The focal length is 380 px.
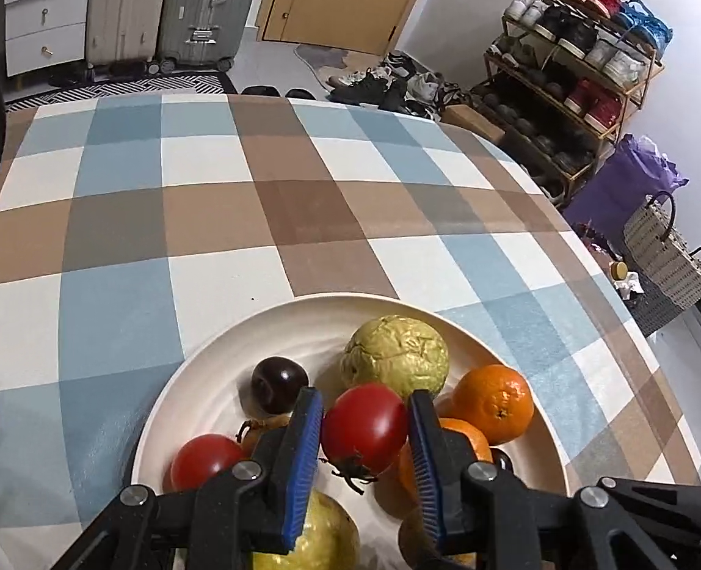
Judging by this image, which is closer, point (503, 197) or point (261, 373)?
point (261, 373)

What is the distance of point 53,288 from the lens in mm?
157

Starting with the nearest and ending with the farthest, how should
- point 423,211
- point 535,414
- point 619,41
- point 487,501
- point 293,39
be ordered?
1. point 487,501
2. point 535,414
3. point 423,211
4. point 619,41
5. point 293,39

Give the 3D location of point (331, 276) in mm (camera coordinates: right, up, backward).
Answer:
(-12, 5, -226)

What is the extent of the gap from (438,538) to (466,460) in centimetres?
2.5

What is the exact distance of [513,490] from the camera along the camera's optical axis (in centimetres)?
6.7

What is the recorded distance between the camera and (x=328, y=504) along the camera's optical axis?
104mm

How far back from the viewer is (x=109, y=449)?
0.410 ft

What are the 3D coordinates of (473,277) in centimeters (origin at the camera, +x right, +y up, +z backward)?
(9.2, 0.6, -27.2)

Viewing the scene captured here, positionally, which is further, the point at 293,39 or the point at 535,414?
the point at 293,39

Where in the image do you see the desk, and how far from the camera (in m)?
(129, 223), 0.200 m

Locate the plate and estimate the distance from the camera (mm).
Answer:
[204, 374], 142 mm

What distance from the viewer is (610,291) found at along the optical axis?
1.150ft

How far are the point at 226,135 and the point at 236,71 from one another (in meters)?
1.422

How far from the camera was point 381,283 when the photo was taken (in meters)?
0.237

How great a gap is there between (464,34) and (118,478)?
2318mm

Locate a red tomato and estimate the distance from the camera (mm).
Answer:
(364,427), 112 mm

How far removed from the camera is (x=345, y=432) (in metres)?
0.112

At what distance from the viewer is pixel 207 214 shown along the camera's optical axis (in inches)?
8.86

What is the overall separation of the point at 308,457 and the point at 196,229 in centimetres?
16.7
